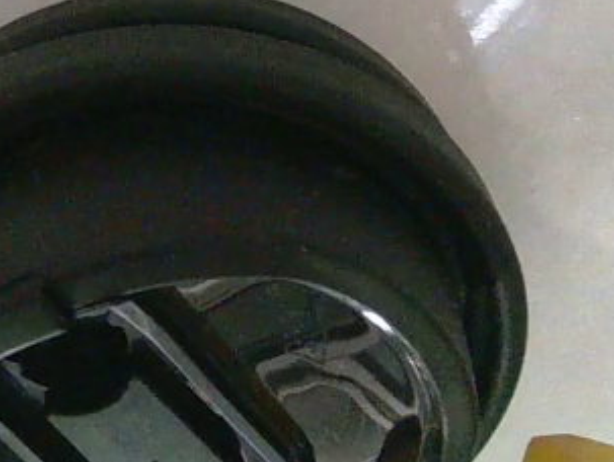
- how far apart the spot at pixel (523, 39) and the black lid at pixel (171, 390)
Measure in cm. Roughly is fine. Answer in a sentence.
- A straight line from the spot at pixel (523, 39) to the black lid at pixel (171, 390) would be 6 centimetres long.
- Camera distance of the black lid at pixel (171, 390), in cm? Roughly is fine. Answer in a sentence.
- The range from the camera to the black lid at pixel (171, 390) is 8 centimetres.
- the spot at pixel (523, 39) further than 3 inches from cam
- yes
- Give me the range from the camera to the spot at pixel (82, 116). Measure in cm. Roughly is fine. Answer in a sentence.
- The z-distance from the camera to the spot at pixel (82, 116) is 8 centimetres.
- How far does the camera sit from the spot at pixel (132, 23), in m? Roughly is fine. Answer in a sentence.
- The spot at pixel (132, 23) sits 0.09 metres from the camera.
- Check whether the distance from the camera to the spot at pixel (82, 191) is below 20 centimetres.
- yes
